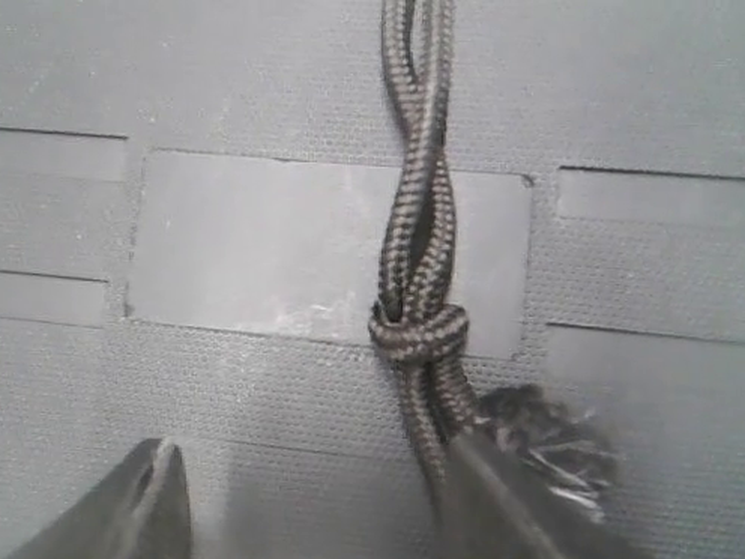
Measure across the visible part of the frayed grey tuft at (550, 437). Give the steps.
True size: about 3.2 cm
Opposite edges: (490, 390), (611, 484)
Apparent size = sqrt((611 - 490)^2 + (484 - 390)^2) = 153 px
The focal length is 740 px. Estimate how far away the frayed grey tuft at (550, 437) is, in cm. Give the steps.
Depth = focal length * true size / apparent size = 740 * 3.2 / 153 = 15.5 cm
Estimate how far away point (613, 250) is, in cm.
16.9
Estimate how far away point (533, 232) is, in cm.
17.2
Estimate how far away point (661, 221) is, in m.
0.169
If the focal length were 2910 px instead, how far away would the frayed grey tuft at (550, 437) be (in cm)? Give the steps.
Depth = focal length * true size / apparent size = 2910 * 3.2 / 153 = 60.9 cm
